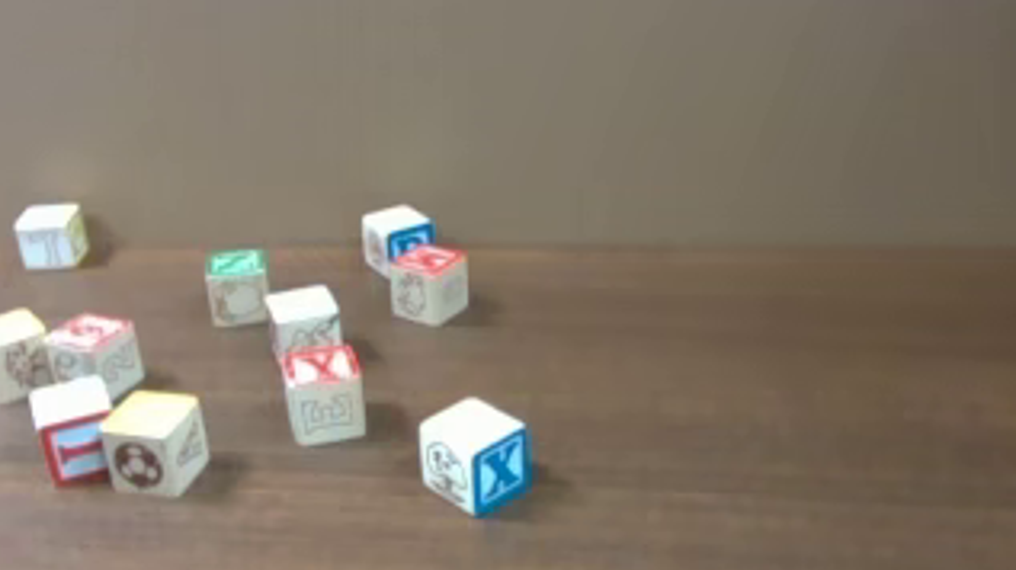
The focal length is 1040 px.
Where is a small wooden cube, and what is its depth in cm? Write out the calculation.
Position in the image: (155, 430)
Edges: (104, 443), (206, 443)
Span in pixels = 206 - 104 = 102 px
Physical span: about 4.0 cm
Depth = focal length * physical span / span in pixels = 1040 * 4.0 / 102 = 40.8 cm
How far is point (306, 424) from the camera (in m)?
0.445
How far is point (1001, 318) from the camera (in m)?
0.528
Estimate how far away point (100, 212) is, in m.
0.647
